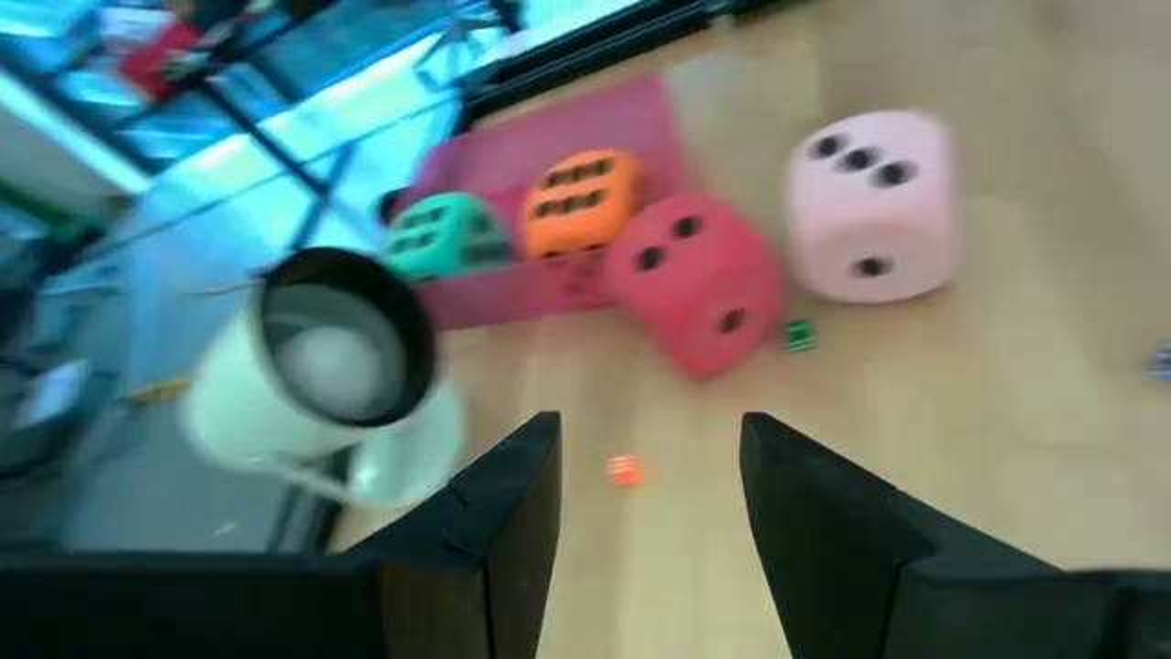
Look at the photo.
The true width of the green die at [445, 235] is 10 centimetres.
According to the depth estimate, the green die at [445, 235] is 46 centimetres from the camera.
